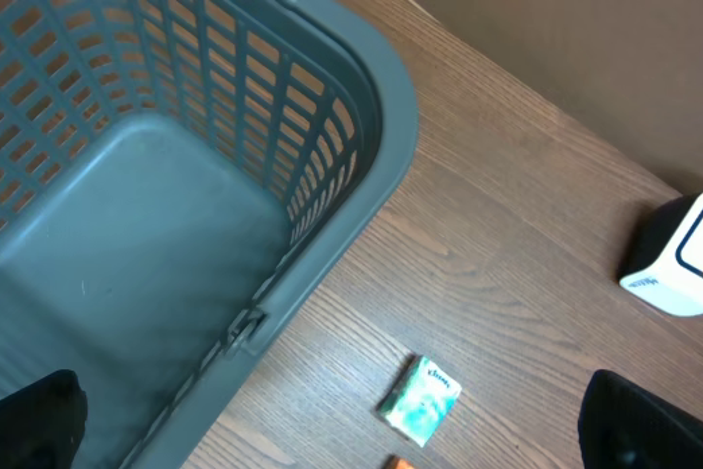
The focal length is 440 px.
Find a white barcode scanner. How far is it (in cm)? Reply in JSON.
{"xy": [678, 275], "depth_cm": 46.6}
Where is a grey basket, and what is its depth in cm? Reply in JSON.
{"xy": [146, 150], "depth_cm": 48.7}
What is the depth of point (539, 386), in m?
0.486
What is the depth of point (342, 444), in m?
0.451
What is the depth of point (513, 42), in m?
0.560
